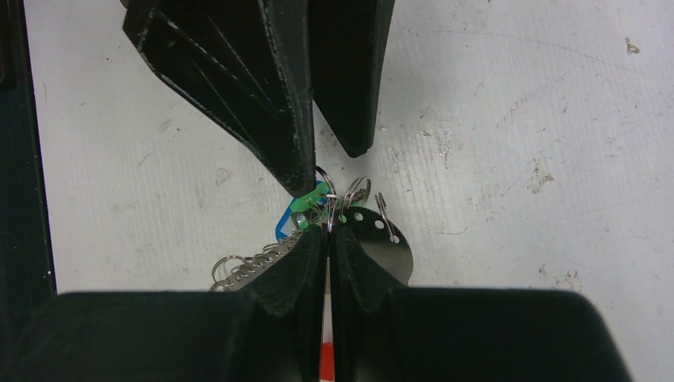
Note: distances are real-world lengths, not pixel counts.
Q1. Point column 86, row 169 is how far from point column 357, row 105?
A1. 226 millimeters

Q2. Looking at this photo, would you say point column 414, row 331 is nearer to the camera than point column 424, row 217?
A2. yes

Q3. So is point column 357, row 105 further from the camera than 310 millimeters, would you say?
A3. no

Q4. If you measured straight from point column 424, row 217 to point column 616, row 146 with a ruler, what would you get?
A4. 122 millimeters

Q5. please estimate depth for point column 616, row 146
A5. 206 millimeters

